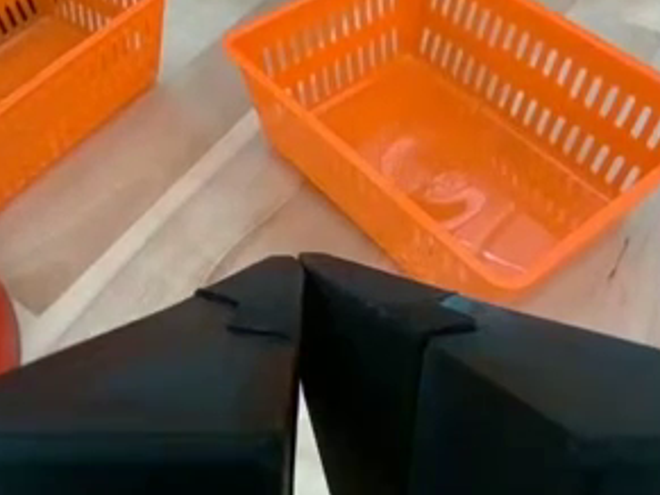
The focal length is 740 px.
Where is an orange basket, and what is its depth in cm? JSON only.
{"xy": [477, 128], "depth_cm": 32.6}
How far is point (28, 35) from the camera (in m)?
0.389
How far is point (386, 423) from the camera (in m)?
0.068
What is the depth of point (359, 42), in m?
0.339
